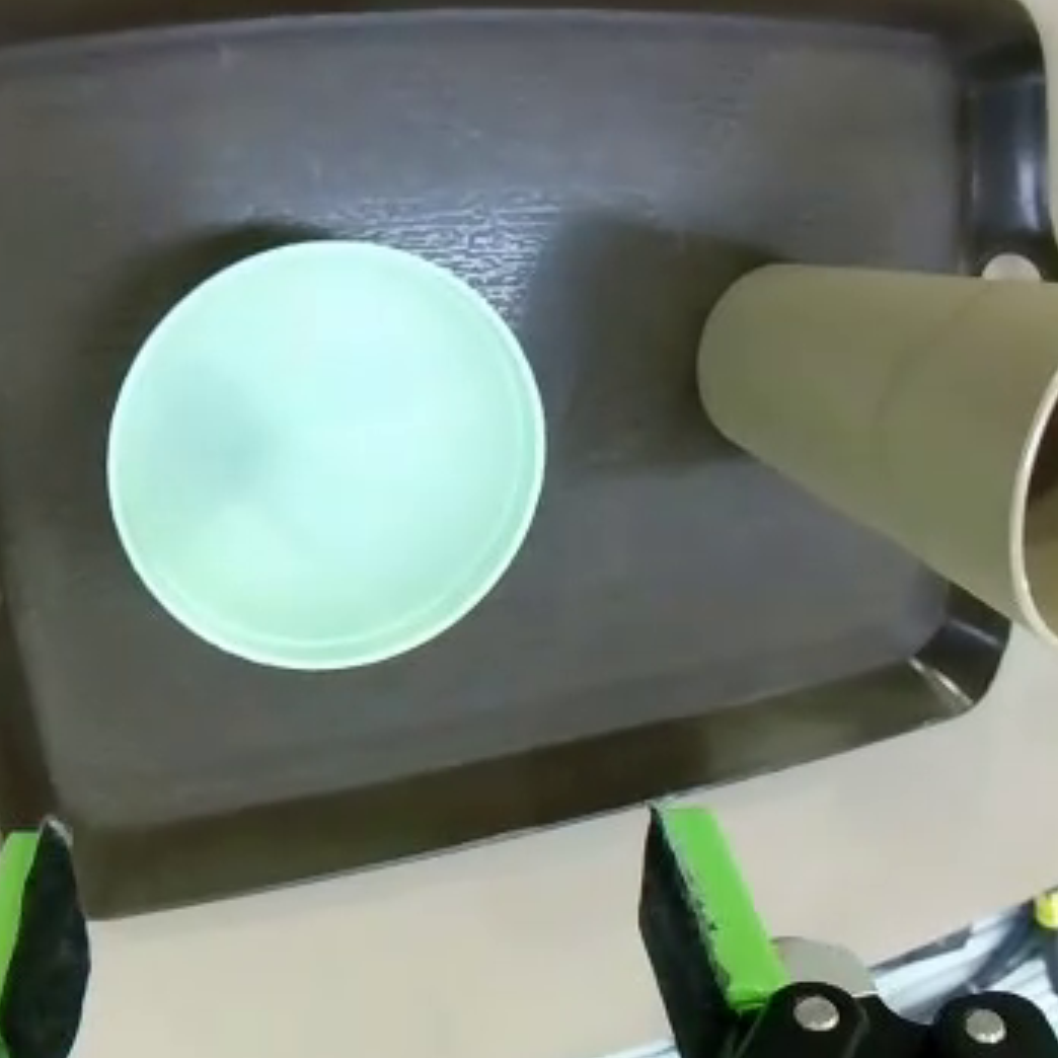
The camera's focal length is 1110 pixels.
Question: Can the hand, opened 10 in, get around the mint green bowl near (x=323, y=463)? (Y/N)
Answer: Y

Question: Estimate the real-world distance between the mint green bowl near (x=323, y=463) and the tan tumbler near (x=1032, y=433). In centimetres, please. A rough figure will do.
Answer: 19 cm

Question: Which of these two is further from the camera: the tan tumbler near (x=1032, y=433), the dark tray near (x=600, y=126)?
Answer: the dark tray

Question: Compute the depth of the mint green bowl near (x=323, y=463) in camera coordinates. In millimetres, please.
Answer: 313 mm

